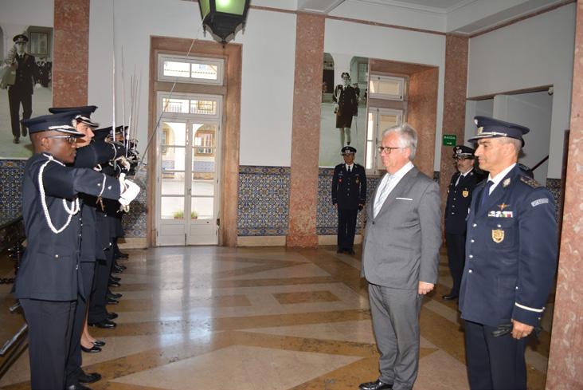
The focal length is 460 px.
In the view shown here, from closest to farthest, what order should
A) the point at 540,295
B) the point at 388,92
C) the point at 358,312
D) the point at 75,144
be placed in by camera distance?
the point at 540,295
the point at 75,144
the point at 358,312
the point at 388,92

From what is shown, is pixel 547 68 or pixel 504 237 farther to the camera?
pixel 547 68

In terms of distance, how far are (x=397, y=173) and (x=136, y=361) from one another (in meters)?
2.29

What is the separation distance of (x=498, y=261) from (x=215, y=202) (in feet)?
21.1

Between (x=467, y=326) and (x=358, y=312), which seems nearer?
(x=467, y=326)

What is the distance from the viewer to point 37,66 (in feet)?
22.2

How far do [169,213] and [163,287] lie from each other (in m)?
2.86

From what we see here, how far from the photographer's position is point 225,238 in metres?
8.04

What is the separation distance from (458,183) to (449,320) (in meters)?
1.53

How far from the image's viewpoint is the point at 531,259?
2.03 m

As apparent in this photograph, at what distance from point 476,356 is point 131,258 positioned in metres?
5.47

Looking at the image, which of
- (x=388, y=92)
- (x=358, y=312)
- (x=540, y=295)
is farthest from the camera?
(x=388, y=92)

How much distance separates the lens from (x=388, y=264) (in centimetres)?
276

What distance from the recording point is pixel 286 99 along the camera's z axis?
7879mm

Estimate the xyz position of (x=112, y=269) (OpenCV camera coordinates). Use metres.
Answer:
(-2.23, 0.94, 5.75)

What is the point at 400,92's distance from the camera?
934 centimetres

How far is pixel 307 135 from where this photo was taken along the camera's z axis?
315 inches

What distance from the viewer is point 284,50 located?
7816mm

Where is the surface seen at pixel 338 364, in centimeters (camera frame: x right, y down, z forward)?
(35, 126, 341)

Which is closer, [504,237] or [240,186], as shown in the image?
[504,237]

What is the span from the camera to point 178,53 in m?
7.79

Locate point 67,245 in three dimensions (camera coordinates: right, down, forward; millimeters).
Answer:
(-1142, 256, 2342)

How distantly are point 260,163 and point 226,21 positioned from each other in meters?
3.86
